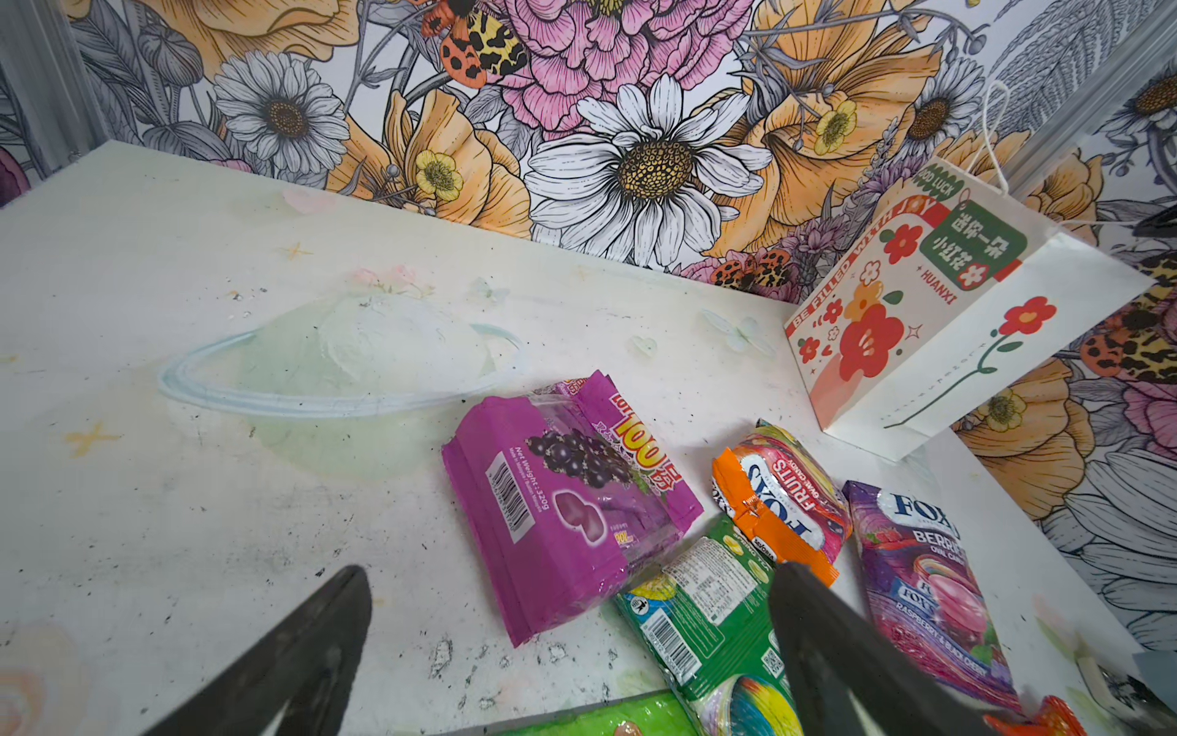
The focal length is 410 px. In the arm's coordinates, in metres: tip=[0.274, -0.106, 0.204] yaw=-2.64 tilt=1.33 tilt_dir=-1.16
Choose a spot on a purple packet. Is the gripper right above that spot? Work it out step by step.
Purple packet: pixel (567, 503)
Where the gripper would land: below the picture
Offset right in the picture ~ 0.044 m
Offset up in the picture ~ 0.098 m
Picture right, in the arm's axes = (cos(yaw), sin(yaw)) = (cos(-2.64), sin(-2.64)) = (-0.877, -0.481)
Picture up, in the arm's axes = (-sin(yaw), cos(yaw)) = (0.481, -0.877)
Move = offset right * picture right + offset up * picture up = 0.044 * (-0.877, -0.481) + 0.098 * (0.481, -0.877) = (0.009, -0.107) m
Target = tip + move = (0.274, -0.106) + (0.009, -0.107) = (0.283, -0.213) m
Length of the move = sqrt(0.009**2 + (-0.107)**2) = 0.107 m
Lined up (within 0.02 m)? 0.107 >= 0.02, so no
